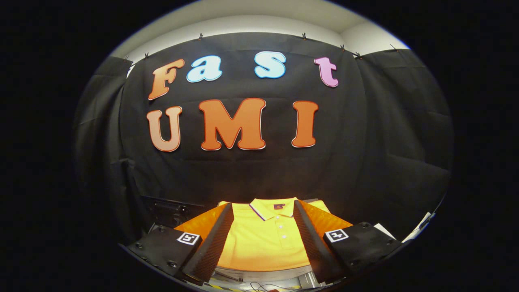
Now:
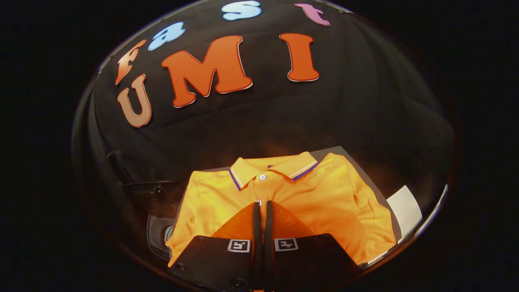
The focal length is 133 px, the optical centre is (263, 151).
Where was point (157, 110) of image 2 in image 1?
[184, 144]
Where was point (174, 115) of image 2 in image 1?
[199, 153]
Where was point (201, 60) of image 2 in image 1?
[232, 116]
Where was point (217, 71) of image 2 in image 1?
[242, 130]
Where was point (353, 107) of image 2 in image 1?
[338, 166]
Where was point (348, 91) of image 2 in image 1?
[335, 154]
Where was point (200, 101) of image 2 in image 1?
[224, 150]
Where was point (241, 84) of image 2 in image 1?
[257, 145]
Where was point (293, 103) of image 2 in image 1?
[292, 163]
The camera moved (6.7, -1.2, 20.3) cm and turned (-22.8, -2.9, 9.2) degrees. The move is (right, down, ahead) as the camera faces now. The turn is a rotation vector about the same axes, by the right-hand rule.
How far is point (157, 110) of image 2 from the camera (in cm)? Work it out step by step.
In image 1: (184, 144)
Lens distortion: too large to triangulate
Depth by eye ≈ 48.6 cm
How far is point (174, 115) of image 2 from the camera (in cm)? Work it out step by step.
In image 1: (199, 153)
Lens distortion: too large to triangulate
Depth by eye ≈ 53.0 cm
